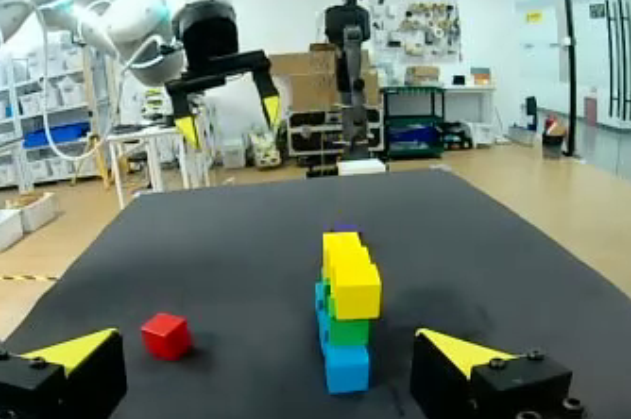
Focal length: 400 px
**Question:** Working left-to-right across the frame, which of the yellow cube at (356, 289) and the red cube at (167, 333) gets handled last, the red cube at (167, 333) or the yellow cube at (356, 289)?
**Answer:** The yellow cube.

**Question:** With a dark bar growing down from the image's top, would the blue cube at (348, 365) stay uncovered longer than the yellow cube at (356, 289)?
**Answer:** Yes.

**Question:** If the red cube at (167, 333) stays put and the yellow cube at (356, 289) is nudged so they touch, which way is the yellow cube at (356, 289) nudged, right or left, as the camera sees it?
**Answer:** Left.

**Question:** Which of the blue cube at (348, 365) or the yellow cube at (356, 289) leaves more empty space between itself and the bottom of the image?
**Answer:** The yellow cube.

